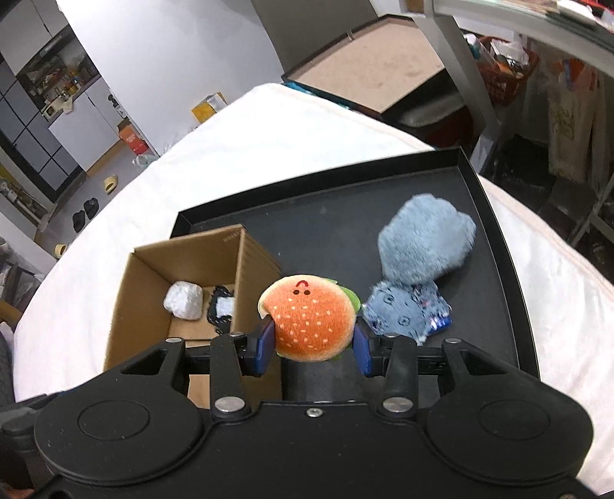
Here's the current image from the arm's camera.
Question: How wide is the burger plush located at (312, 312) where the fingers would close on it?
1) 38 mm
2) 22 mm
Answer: 1

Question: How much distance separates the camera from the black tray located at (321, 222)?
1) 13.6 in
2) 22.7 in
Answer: 1

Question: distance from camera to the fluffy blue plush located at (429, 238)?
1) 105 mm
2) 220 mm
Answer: 2

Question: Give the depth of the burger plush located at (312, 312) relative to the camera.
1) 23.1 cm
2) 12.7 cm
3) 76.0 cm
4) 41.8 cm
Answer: 2

